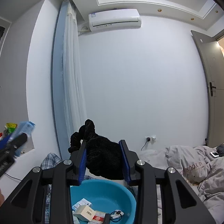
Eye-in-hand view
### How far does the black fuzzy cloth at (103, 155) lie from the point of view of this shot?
9.4 centimeters.

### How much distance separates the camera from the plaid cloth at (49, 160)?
53.4 centimeters.

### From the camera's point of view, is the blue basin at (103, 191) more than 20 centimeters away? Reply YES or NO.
YES.

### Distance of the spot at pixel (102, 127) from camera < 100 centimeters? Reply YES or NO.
NO.

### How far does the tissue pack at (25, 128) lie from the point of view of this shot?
15.0 centimeters.

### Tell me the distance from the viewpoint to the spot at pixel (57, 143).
92.1 centimeters.

